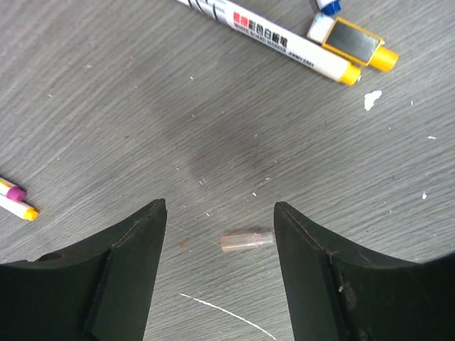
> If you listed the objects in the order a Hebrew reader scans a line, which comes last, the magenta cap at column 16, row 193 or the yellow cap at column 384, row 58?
the magenta cap
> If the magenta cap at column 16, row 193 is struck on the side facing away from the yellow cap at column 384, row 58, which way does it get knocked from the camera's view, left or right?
right
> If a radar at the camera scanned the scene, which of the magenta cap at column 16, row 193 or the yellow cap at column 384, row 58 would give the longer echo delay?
the magenta cap
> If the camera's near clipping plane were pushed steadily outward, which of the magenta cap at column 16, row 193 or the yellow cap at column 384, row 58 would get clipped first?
the yellow cap
